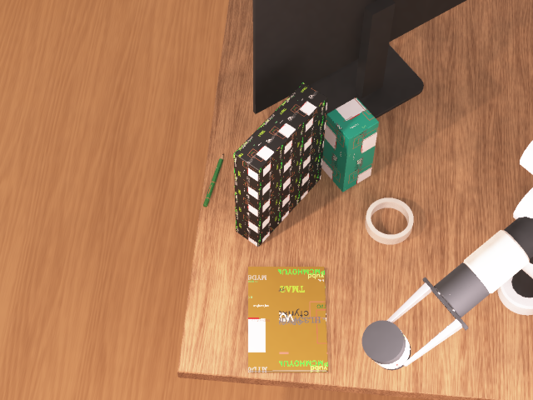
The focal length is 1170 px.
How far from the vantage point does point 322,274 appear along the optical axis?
2.264 metres

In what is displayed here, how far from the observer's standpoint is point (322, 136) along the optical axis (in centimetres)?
225.0

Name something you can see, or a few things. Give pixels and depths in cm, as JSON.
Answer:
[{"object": "box", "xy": [279, 163], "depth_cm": 213.6}]

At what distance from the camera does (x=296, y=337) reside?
2194 mm

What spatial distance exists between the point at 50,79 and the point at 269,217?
4.856 feet

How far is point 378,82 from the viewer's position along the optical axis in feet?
8.122

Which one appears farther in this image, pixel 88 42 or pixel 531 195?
pixel 88 42

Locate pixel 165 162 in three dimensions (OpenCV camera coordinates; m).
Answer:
(-0.292, -0.107, 3.375)

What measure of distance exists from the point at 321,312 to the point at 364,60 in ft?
1.739

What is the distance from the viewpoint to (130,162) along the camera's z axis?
3375mm

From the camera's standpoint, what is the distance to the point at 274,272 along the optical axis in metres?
2.265

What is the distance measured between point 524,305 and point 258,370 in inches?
20.28

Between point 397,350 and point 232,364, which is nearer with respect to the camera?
point 397,350

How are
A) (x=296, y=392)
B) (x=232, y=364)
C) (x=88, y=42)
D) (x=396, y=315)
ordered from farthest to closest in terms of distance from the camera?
(x=88, y=42), (x=296, y=392), (x=232, y=364), (x=396, y=315)

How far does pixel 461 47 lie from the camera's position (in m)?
2.570

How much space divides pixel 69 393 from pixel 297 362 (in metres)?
1.028

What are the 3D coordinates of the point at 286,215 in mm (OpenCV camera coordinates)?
(41, 31, 2341)

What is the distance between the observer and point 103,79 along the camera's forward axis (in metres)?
3.528
